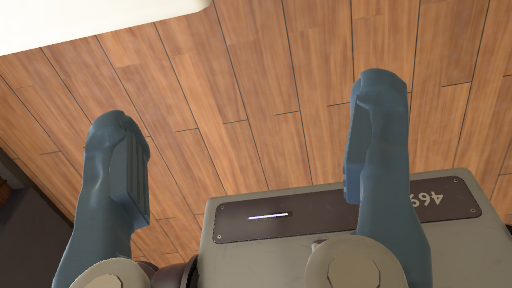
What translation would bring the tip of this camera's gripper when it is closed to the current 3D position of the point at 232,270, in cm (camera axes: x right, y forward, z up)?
(-1.8, 21.0, -13.2)

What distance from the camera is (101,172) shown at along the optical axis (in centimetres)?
10.2

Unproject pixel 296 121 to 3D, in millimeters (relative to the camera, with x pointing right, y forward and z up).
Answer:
(186, 1593, 104)

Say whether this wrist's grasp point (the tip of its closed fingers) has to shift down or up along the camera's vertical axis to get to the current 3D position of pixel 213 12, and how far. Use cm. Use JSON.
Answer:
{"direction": "up", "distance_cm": 47.0}

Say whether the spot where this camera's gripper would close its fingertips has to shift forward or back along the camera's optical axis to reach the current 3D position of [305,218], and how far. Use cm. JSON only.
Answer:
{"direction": "forward", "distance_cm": 23.6}

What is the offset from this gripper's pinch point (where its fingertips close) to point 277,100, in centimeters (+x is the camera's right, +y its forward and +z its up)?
(9.9, 139.5, 18.0)

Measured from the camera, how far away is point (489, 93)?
148.3 centimetres

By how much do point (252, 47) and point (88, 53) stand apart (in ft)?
2.145

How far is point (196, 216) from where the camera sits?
2.074m

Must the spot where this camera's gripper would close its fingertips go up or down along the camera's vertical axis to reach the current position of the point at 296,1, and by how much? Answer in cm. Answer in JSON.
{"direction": "up", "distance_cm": 49.9}

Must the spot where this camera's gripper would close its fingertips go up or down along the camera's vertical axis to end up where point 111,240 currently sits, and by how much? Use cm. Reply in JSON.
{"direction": "down", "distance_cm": 3.4}

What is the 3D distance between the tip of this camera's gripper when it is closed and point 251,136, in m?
1.533

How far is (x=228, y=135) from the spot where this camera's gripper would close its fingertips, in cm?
153.6

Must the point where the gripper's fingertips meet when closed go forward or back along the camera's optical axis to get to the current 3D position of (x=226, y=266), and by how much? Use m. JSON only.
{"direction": "forward", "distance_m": 0.214}

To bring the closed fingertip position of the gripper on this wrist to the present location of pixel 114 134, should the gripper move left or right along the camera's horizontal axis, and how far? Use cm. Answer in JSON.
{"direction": "left", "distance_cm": 4.1}

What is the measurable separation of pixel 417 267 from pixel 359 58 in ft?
4.657

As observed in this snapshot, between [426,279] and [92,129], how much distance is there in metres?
0.103

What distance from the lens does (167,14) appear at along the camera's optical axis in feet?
1.090

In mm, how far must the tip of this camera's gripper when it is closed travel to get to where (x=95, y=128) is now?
49

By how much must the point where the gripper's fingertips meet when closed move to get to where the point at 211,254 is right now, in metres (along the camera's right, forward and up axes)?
(-0.041, 0.227, -0.122)
